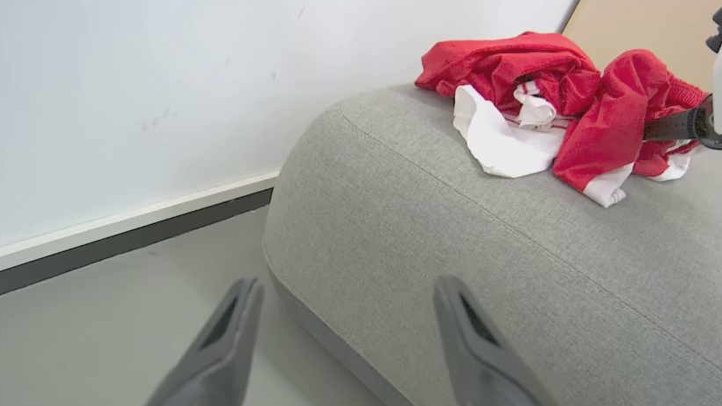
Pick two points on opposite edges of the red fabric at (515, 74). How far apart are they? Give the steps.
True span ≈ 17.8 cm
Endpoints: (421, 74), (600, 74)
Span in pixels = 600 - 421 = 179 px
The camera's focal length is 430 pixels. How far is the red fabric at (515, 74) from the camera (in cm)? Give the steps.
Distance = focal length · true span / span in pixels = 430 · 17.8 / 179 = 42.8 cm
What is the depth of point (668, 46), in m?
1.241
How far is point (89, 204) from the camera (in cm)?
56.2
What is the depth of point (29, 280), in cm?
55.3
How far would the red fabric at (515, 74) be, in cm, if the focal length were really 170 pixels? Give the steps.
Distance = focal length · true span / span in pixels = 170 · 17.8 / 179 = 16.9 cm
